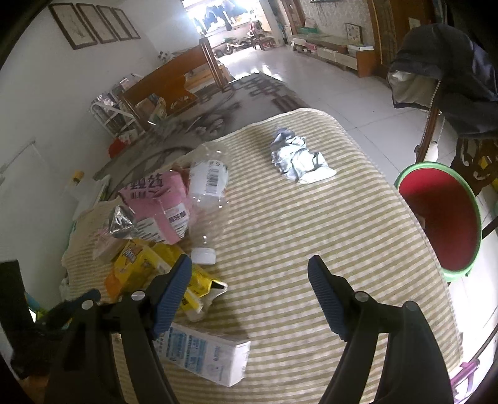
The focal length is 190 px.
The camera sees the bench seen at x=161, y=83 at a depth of 56.3 cm.
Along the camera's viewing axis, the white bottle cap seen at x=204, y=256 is 22.2 cm out.
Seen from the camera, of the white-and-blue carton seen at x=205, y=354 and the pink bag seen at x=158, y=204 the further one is the pink bag.
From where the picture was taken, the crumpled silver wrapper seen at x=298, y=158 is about 21.8 cm away.
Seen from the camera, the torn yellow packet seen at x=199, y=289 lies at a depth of 20.2 cm.
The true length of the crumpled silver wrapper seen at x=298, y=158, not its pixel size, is 8.1 cm.
